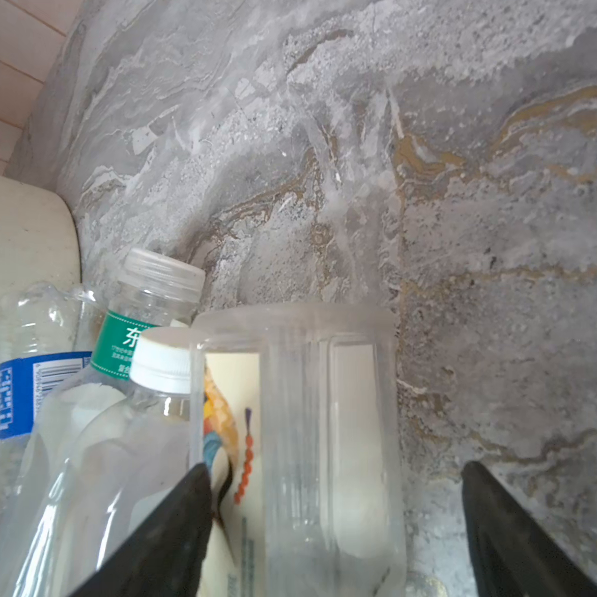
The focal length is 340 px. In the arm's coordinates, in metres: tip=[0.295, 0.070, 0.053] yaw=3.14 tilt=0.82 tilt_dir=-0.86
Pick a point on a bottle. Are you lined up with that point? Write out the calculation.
Bottle: pixel (161, 285)
Going straight down, the gripper lands at: (332, 482)
Offset right in the picture ≈ -0.112 m
Offset up in the picture ≈ 0.061 m
Picture right, in the arm's axes = (cos(yaw), sin(yaw)) = (cos(3.14), sin(3.14)) = (-1.000, 0.002)
Picture up, in the arm's axes = (-sin(yaw), cos(yaw)) = (-0.002, -1.000)
Move = offset right × picture right + offset up × picture up = -0.112 × (-1.000, 0.002) + 0.061 × (-0.002, -1.000) = (0.112, -0.061) m
Goal = tip + move = (0.295, 0.070) + (0.112, -0.061) = (0.407, 0.009) m
Distance to move = √(0.112² + (-0.061)²) = 0.128 m
Lined up (within 0.02 m)? 0.128 ≥ 0.02, so no
